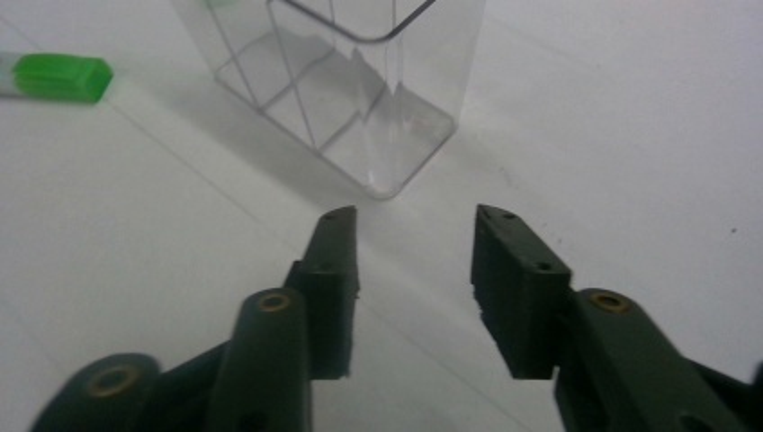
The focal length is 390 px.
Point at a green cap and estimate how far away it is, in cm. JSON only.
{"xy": [65, 76], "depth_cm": 20.2}
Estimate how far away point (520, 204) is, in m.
0.176
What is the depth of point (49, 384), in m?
0.151
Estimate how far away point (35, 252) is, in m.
0.174
